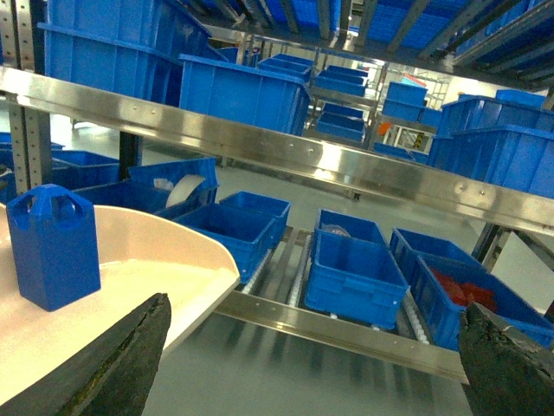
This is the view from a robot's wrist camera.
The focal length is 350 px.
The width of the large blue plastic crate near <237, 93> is 14.7 centimeters.
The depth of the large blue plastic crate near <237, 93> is 96.4 centimeters.
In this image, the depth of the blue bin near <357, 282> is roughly 114.5 centimeters.
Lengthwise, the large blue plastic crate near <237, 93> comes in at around 37.9 centimeters.
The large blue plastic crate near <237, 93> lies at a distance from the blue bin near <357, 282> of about 69.6 centimeters.
